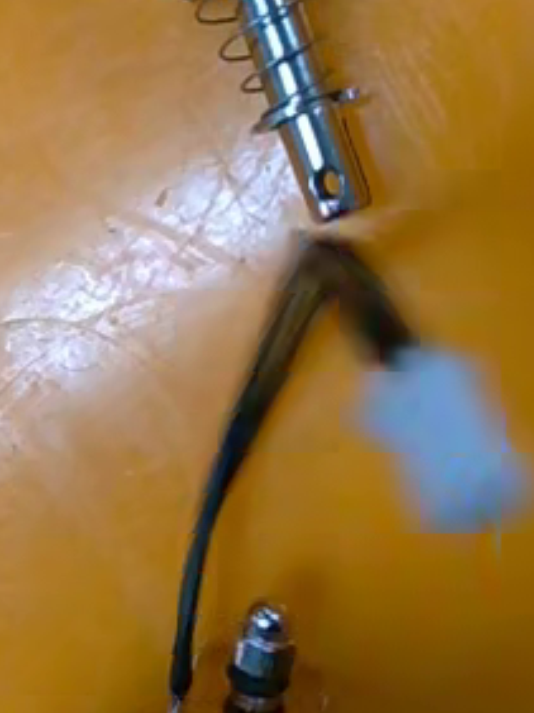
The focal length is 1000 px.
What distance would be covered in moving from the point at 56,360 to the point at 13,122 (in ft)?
0.078

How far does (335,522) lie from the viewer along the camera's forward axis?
99 millimetres

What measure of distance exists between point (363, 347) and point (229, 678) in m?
0.036

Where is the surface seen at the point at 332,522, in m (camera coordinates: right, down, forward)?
(0.007, 0.016, 0.099)

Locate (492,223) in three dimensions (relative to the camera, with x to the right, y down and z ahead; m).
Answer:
(0.021, -0.012, 0.092)

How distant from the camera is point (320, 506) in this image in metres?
0.099

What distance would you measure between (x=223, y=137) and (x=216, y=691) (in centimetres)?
5.4

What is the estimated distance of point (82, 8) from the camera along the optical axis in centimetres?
9.5

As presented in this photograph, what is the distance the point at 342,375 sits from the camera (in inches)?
3.80

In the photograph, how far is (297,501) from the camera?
100mm

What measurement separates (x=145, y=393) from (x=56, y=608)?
26 millimetres

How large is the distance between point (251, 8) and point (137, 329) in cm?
3.3

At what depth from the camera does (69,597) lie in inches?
4.14

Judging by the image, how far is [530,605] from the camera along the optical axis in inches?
3.85

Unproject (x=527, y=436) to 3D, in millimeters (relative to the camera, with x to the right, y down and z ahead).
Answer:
(25, 8, 95)

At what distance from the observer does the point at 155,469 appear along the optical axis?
0.332ft

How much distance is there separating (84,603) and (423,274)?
49mm

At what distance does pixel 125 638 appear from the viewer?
10.5 cm
